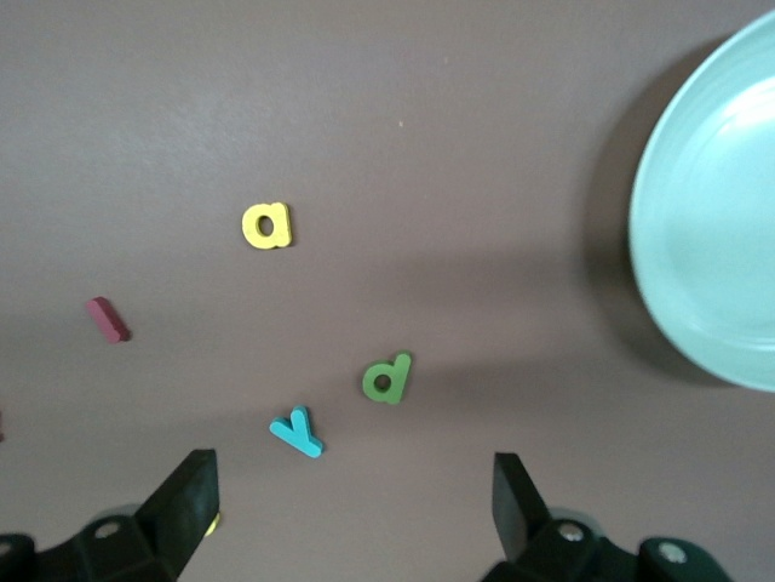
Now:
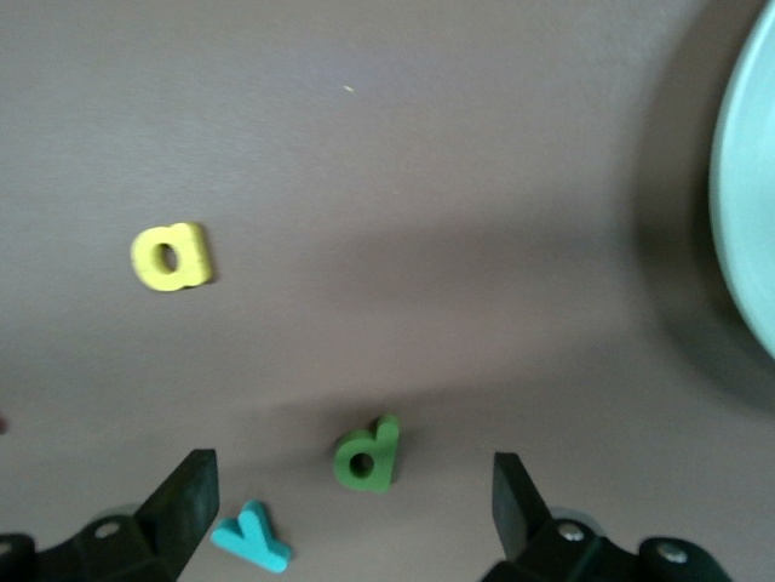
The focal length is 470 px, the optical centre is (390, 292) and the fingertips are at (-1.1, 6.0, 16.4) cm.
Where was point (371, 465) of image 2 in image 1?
[389, 384]
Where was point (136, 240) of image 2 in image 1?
[246, 212]
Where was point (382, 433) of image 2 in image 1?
[398, 362]
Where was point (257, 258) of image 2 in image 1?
[325, 232]
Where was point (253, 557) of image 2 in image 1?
[298, 445]
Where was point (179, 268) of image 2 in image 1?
[272, 233]
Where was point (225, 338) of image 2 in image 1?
[296, 285]
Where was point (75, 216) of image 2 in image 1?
[205, 188]
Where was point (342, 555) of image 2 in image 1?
[359, 450]
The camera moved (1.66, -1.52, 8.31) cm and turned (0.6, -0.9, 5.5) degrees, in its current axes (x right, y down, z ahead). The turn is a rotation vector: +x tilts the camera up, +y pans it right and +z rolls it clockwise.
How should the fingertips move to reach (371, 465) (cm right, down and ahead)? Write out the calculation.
In image 1: (389, 384)
Lens distortion: small
With the camera's turn undone = (389, 384) rotated by (-0.6, 0.9, -5.5) degrees = (405, 388)
Disparity in y = 388 - 465 = -77 px
Pixels from centre = 388 - 292 = 96 px
Depth = (focal length × move down - pixels from centre × move ahead) / disparity = (470 × (-1.52) - 96 × 8.31) / (-77) = (-714.4 - 797.76) / (-77) = -1512.16 / (-77) = 19.6 cm
Right of the camera = (x - centre x) × depth / focal length = (371 - 390) × 19.6 / 470 = -0.8 cm
Down from the camera = (y - centre y) × depth / focal length = (465 - 292) × 19.6 / 470 = 7.2 cm
Offset = (right, down, depth) - fingertips = (-0.8, 7.2, 19.6) - (-1.1, 6.0, 16.4) = (0.3, 1.2, 3.2) cm
Between the fingers? no
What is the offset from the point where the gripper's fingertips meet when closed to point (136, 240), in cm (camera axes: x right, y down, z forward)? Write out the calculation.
In image 1: (246, 212)
Lens distortion: small
With the camera's turn undone = (246, 212) rotated by (-0.6, 0.9, -5.5) degrees = (248, 231)
Disparity in x = 248 - 136 = 112 px
Pixels from centre = 248 - 390 = -142 px
Depth = (focal length × move right - pixels from centre × move ahead) / disparity = (470 × 1.66 - (-142) × 8.31) / 112 = (780.2 - (-1180.02)) / 112 = 1960.22 / 112 = 17.5 cm
Right of the camera ≈ -9.6 cm
Down from the camera ≈ -2.0 cm
Offset = (right, down, depth) - fingertips = (-9.6, -2.0, 17.5) - (-1.1, 6.0, 16.4) = (-8.5, -8.0, 1.1) cm
Between the fingers? no
